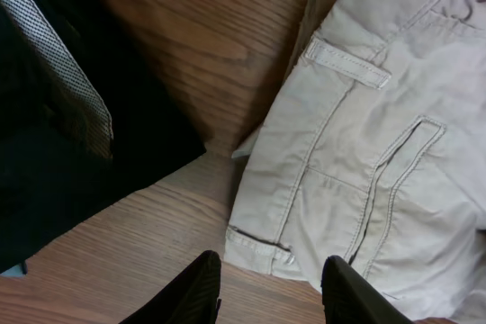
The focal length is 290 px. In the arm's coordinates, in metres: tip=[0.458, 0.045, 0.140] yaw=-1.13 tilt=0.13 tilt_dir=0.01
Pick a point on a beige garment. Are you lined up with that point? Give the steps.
Beige garment: at (408, 153)
Going straight down, the gripper lands at: (263, 160)
Error right in the picture ≈ 0.101 m
Error up in the picture ≈ 0.004 m
Picture right, in the arm's axes = (cos(yaw), sin(yaw)) = (cos(-1.13), sin(-1.13)) = (0.427, -0.904)
Picture up, in the arm's axes = (-sin(yaw), cos(yaw)) = (0.904, 0.427)
Move = error right × picture right + error up × picture up = 0.101 × (0.427, -0.904) + 0.004 × (0.904, 0.427) = (0.047, -0.090) m
Target = tip + move = (0.458, 0.045) + (0.047, -0.090) = (0.505, -0.045) m
Length of the move = √(0.047² + (-0.090)²) = 0.102 m
Lined up (within 0.02 m)? 0.102 ≥ 0.02, so no
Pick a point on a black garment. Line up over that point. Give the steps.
Black garment: at (51, 184)
Going straight down, the gripper lands at: (263, 160)
Error right in the picture ≈ -0.127 m
Error up in the picture ≈ -0.006 m
Picture right, in the arm's axes = (cos(yaw), sin(yaw)) = (cos(-1.13), sin(-1.13)) = (0.427, -0.904)
Picture up, in the arm's axes = (-sin(yaw), cos(yaw)) = (0.904, 0.427)
Move = error right × picture right + error up × picture up = -0.127 × (0.427, -0.904) + (-0.006) × (0.904, 0.427) = (-0.060, 0.112) m
Target = tip + move = (0.458, 0.045) + (-0.060, 0.112) = (0.398, 0.157) m
Length of the move = √((-0.060)² + 0.112²) = 0.127 m
Lined up already (within 0.02 m)? 0.127 ≥ 0.02, so no
